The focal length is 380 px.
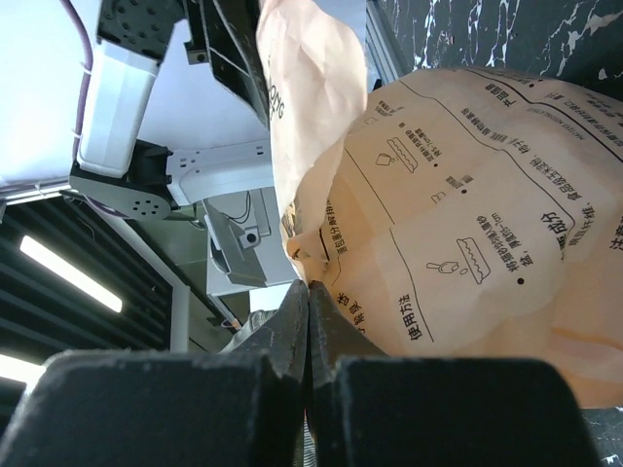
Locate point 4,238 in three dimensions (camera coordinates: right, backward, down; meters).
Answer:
(-1.850, -2.242, 0.007)

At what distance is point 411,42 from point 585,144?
39.3cm

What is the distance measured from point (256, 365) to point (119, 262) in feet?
12.55

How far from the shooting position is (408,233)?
0.17 meters

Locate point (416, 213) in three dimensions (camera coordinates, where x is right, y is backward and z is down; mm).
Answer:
(45, -171, -11)

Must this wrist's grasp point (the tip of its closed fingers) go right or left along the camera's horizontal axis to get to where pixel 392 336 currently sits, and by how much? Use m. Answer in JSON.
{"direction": "right", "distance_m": 0.030}

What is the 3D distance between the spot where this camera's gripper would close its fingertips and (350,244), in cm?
3.0

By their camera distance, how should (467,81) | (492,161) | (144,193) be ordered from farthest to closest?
(144,193) → (467,81) → (492,161)

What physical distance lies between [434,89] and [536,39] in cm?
9.3

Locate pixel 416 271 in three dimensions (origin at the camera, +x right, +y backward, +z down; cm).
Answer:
(4.0, -15.3, 1.4)

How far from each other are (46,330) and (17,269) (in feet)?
1.58

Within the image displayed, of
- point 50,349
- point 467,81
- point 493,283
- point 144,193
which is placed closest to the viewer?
point 493,283

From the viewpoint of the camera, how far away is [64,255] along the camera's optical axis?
2.74 meters

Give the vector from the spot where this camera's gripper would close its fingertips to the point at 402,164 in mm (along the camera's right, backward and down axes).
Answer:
(45, -39, -55)

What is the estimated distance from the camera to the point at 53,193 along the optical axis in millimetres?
907

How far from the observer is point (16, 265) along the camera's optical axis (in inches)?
91.51

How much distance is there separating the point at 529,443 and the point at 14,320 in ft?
9.78

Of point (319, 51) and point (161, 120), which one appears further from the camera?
point (161, 120)

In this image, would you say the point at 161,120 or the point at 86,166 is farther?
the point at 161,120

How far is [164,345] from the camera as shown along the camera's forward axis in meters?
4.09

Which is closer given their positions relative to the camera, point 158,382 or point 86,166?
point 158,382

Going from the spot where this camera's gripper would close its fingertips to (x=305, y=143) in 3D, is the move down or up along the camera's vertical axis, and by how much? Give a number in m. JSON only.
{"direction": "up", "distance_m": 0.050}

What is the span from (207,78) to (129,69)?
41.5 centimetres

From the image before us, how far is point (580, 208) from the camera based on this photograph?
0.457 ft

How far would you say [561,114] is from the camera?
172mm

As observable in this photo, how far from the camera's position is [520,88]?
19.6 centimetres

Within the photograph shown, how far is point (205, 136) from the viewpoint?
33.78 inches
